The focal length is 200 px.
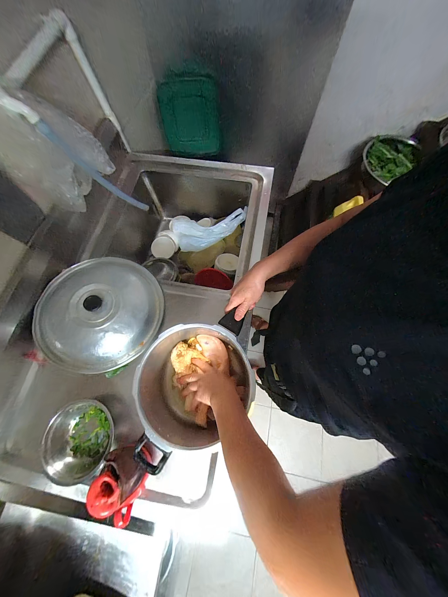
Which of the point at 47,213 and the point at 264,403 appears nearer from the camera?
the point at 47,213

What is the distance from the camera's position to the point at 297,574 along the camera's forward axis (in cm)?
17.4

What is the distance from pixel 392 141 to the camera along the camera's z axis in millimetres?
1003

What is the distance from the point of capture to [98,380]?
548mm

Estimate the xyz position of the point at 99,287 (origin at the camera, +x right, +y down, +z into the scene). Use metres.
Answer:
(-0.349, -0.030, 0.546)

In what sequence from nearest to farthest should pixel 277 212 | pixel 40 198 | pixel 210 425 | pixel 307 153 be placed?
pixel 210 425 < pixel 40 198 < pixel 307 153 < pixel 277 212

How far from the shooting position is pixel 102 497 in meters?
0.355

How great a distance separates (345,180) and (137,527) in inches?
74.04

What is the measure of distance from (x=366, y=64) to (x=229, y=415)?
150.2 cm

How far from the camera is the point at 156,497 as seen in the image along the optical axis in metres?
0.457

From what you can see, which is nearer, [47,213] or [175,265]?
[47,213]

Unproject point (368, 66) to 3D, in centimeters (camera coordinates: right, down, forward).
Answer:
(65.2, -104.9, 88.3)

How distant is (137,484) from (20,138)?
2.481 ft

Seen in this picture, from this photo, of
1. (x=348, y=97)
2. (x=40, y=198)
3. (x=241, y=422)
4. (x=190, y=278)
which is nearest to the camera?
(x=241, y=422)

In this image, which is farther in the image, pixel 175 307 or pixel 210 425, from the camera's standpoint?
pixel 175 307

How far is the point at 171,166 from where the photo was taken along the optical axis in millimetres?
788

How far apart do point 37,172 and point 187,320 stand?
1.630ft

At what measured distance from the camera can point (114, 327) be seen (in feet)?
1.710

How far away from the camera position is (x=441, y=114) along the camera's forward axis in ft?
3.094

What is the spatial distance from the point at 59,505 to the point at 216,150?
5.297 feet

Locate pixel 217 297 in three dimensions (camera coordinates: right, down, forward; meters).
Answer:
(-0.022, -0.003, 0.605)

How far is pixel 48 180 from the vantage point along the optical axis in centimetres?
46.4

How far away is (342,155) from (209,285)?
46.47 inches
